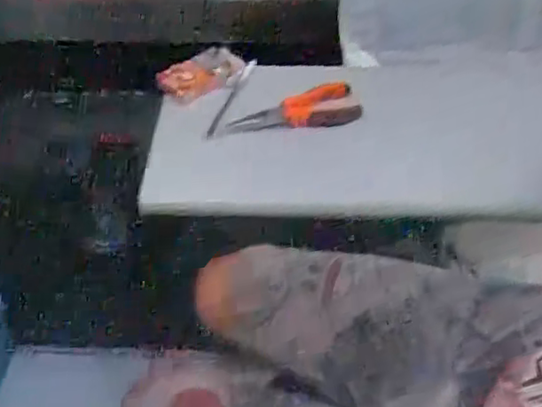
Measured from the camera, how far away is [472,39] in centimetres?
83.5

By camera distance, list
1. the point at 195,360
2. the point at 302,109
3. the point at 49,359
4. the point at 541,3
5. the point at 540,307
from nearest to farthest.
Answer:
the point at 540,307 < the point at 195,360 < the point at 302,109 < the point at 541,3 < the point at 49,359

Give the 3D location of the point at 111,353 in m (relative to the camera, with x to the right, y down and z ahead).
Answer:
(-0.298, 0.280, 1.193)

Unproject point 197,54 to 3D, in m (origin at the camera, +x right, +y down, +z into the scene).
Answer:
(-0.094, -0.191, 0.812)

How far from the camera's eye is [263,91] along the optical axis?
792mm

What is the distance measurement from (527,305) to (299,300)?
0.638ft

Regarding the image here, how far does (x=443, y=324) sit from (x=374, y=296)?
2.49 inches

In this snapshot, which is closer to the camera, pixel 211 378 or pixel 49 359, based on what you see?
pixel 211 378

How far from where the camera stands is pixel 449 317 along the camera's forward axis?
21.55 inches

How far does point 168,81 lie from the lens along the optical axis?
778 mm

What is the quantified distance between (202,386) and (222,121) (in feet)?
1.06

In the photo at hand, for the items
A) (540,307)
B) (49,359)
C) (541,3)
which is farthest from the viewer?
(49,359)

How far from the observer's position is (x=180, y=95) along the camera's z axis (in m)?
0.78

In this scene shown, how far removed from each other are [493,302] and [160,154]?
0.40 m

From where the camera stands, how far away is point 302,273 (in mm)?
603

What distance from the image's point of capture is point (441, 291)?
56.4cm

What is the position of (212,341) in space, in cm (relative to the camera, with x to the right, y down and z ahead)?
(-5.5, 12.9, 59.6)

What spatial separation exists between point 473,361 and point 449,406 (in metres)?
0.04

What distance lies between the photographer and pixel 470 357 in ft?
1.74

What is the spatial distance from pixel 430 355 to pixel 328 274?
0.12 m

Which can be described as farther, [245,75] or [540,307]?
[245,75]

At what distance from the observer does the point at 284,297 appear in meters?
0.59
